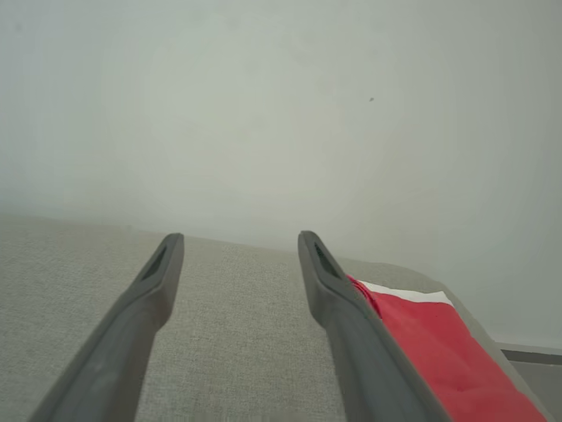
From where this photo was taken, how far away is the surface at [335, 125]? 48.3 centimetres
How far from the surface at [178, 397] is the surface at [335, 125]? 43.2 centimetres
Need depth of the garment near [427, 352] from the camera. 23.4 centimetres
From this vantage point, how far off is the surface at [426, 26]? 43.7 centimetres
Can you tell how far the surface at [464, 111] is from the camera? 48.2 centimetres
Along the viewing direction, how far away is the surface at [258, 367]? 22.1 centimetres
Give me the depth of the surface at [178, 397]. 18.6 centimetres
